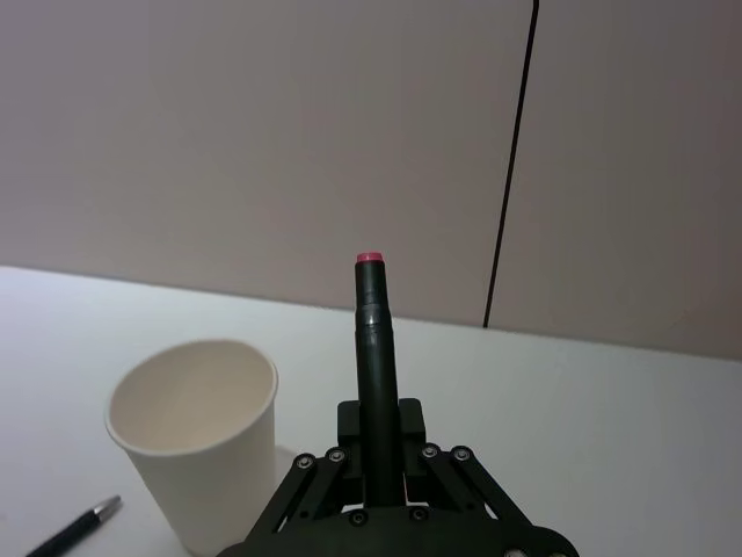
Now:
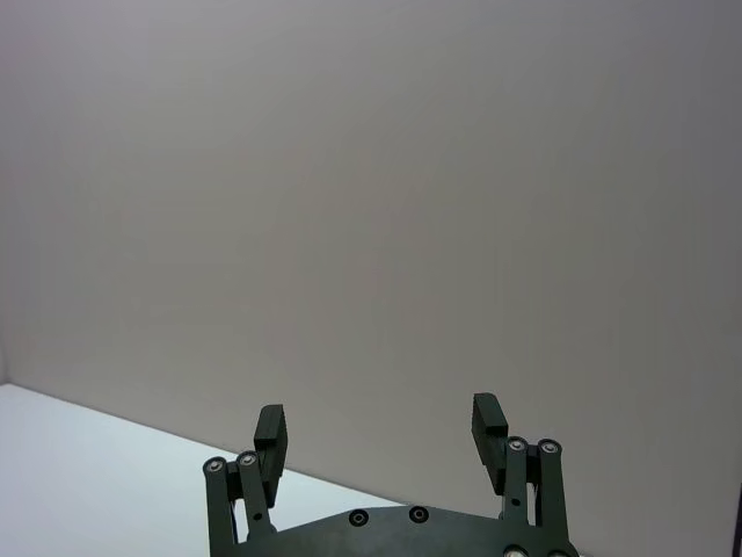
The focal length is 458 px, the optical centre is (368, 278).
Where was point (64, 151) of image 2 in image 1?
out of view
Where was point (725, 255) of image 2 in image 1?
[487, 66]
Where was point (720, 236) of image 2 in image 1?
[485, 48]
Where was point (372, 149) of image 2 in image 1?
out of view
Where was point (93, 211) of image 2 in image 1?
out of view
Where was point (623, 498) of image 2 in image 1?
[419, 269]
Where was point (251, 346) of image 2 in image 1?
[91, 175]
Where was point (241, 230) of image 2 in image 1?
[49, 45]
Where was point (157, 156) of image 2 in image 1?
out of view
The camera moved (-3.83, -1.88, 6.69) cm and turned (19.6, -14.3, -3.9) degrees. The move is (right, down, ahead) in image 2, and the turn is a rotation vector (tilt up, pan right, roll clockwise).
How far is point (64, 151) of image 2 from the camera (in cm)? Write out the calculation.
In image 1: out of view, so can't triangulate
Depth ≈ 55.5 cm
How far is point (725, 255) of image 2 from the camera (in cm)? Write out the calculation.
In image 1: (487, 66)
Lens distortion: small
Corrected for the turn = (487, 66) rotated by (-19.6, 14.3, 3.9) degrees = (613, 237)
Disparity in x = 613 - 725 = -112 px
Pixels from centre = 613 - 368 = 245 px
Depth = (focal length · move right - pixels from centre · move ahead) / disparity = (458 · (-3.83) - 245 · 6.69) / (-112) = (-1754.14 - 1639.05) / (-112) = -3393.19 / (-112) = 30.3 cm
